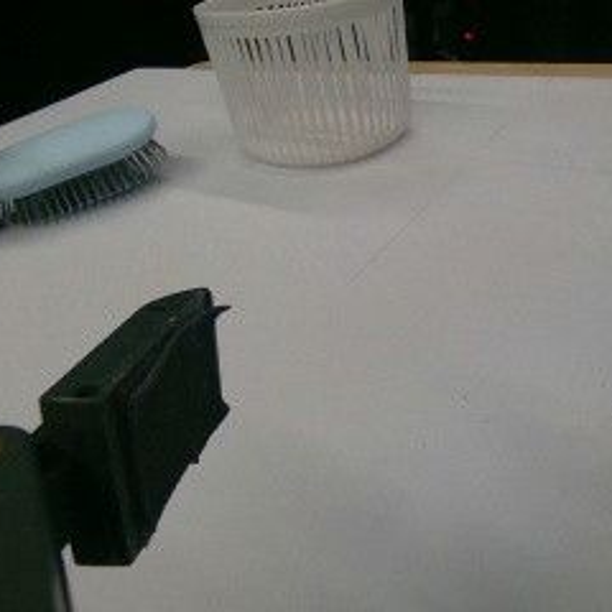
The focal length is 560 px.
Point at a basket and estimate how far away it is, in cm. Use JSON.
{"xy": [307, 57], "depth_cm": 30.5}
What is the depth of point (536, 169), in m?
0.310
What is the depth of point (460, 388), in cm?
19.1
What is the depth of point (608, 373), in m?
0.187
